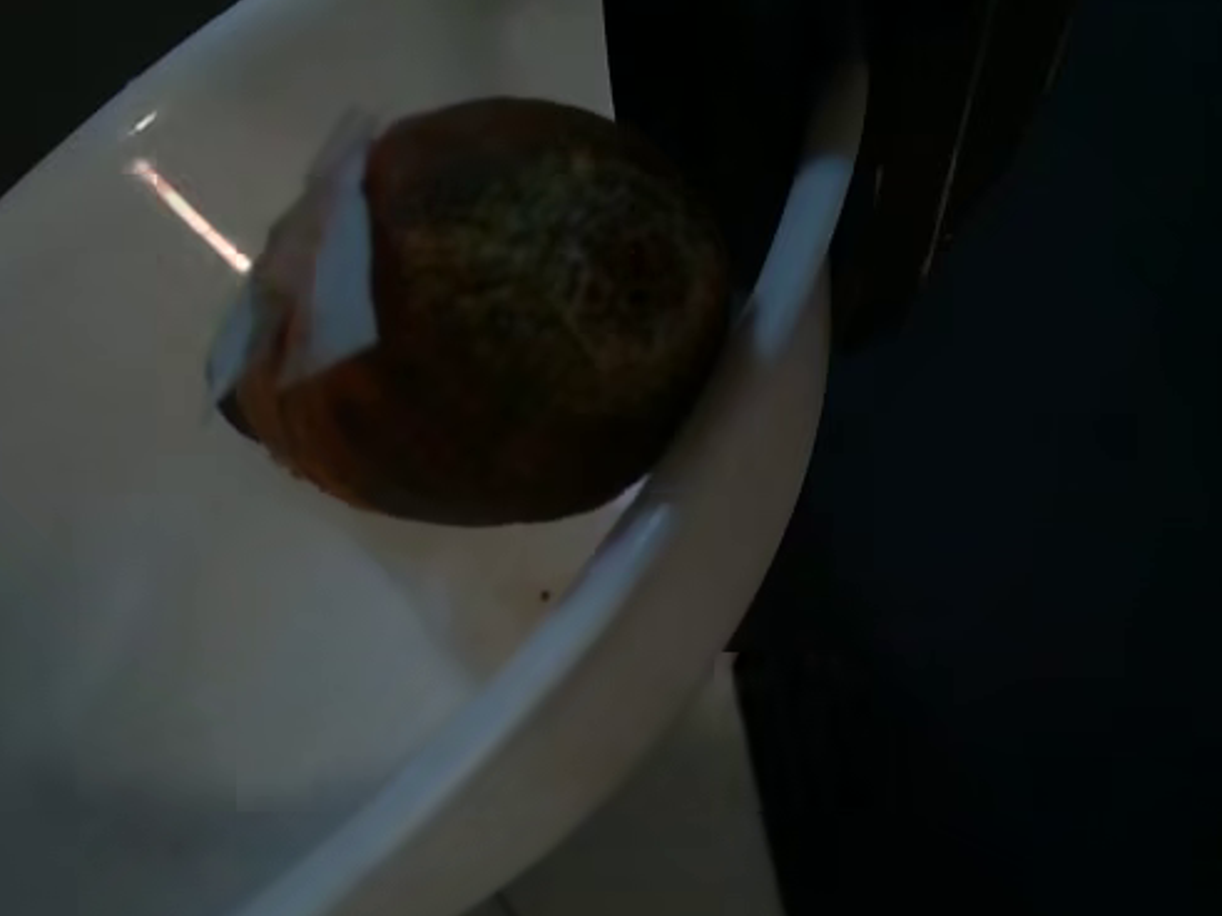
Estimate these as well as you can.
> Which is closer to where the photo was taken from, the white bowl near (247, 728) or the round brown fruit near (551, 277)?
The round brown fruit.
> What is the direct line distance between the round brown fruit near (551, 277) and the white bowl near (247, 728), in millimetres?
101 millimetres.
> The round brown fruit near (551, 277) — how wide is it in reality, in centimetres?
2.3 centimetres.
